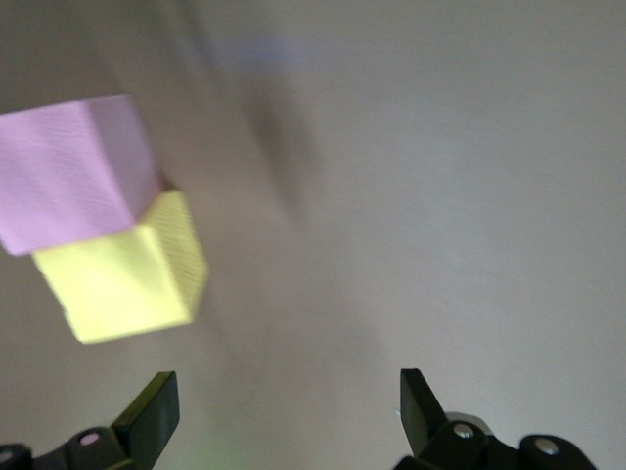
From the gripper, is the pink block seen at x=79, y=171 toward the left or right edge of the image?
left
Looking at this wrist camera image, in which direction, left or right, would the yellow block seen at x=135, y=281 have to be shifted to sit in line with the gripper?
right
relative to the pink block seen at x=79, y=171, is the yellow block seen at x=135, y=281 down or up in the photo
down
